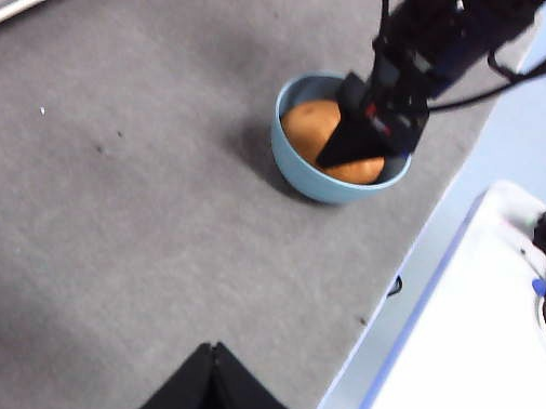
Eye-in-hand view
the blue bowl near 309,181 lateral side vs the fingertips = Right.
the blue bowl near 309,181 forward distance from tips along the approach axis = 28 cm.
